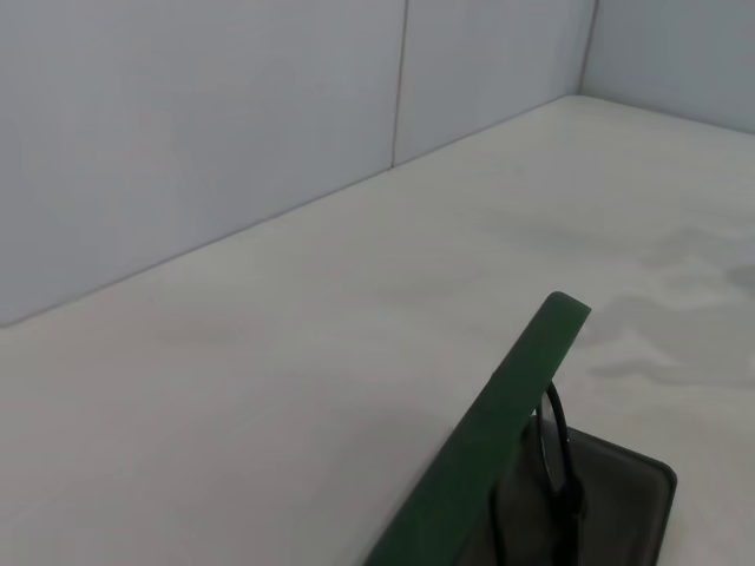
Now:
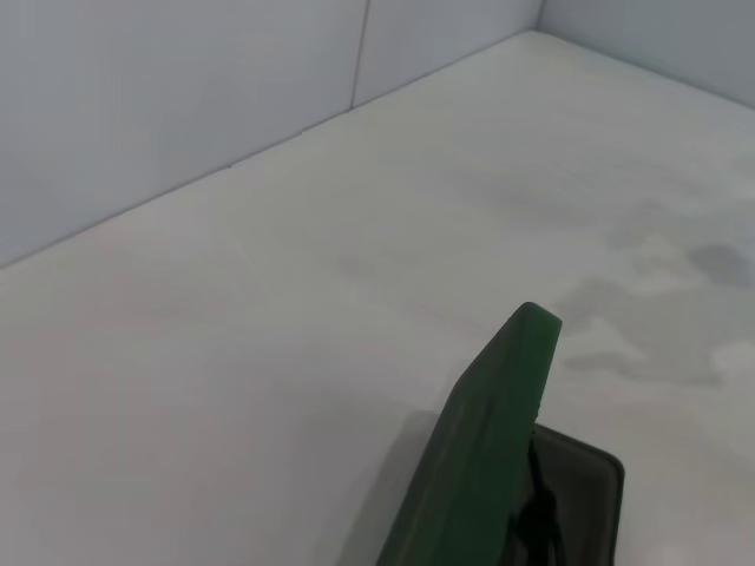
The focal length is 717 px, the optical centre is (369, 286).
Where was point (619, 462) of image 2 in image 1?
[671, 470]
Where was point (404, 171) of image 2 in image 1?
[443, 216]
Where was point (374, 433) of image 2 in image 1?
[406, 444]
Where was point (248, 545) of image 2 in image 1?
[273, 545]
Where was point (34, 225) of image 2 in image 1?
[87, 268]
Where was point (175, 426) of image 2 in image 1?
[207, 438]
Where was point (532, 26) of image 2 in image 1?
[573, 91]
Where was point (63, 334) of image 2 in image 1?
[107, 361]
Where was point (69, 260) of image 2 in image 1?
[118, 299]
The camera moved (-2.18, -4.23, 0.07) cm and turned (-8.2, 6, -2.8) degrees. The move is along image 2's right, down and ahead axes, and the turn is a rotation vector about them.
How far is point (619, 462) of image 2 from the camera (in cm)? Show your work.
Match in image 1: (671, 470)
Lens distortion: small
With the camera's turn undone = (671, 470) rotated by (8.2, -6, 2.8) degrees = (573, 371)
Parallax in y = 371 - 462 = -91 px
Pixels from centre = 371 - 286 = 85 px
Depth = (focal length * move down - pixels from centre * move ahead) / parallax = (717 * (-4.23) - 85 * 0.07) / (-91) = (-3032.91 - 5.95) / (-91) = -3038.86 / (-91) = 33.4 cm
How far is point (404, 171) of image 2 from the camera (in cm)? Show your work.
Match in image 1: (443, 216)
Lens distortion: small
With the camera's turn undone = (443, 216) rotated by (8.2, -6, 2.8) degrees = (374, 113)
Parallax in y = 113 - 171 = -58 px
Pixels from centre = 113 - 286 = -173 px
Depth = (focal length * move down - pixels from centre * move ahead) / parallax = (717 * (-4.23) - (-173) * 0.07) / (-58) = (-3032.91 - (-12.11)) / (-58) = -3020.8 / (-58) = 52.1 cm
